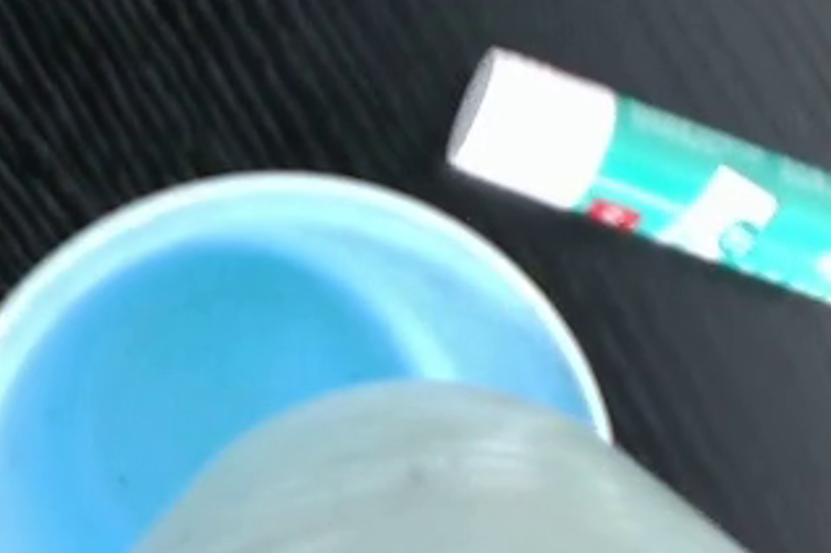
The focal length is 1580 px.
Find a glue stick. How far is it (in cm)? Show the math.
Position in the image: (551, 137)
Edge pixels: (680, 248), (722, 135)
Size in pixels = √((722 − 680)² + (248 − 135)²) = 121 px
Real size ≈ 2.0 cm
Depth = focal length × real size / size in pixels = 1580 × 2.0 / 121 = 26.1 cm
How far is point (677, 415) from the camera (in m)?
0.29
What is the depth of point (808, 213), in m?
0.28
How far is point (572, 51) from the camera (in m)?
0.28
